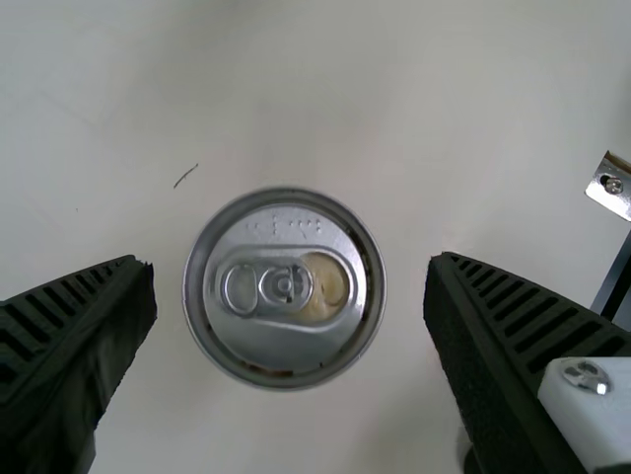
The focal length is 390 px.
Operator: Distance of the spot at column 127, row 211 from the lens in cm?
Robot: Somewhere near 25.4 centimetres.
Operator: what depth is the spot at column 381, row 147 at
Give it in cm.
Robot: 26.9 centimetres or so.
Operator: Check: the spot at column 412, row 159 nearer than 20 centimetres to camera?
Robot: no
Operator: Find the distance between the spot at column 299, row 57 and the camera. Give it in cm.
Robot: Roughly 27.7 centimetres from the viewpoint.
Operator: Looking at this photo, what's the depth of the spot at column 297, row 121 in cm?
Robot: Its depth is about 26.9 centimetres.
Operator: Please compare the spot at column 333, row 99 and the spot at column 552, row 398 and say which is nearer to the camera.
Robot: The spot at column 552, row 398 sits closer.
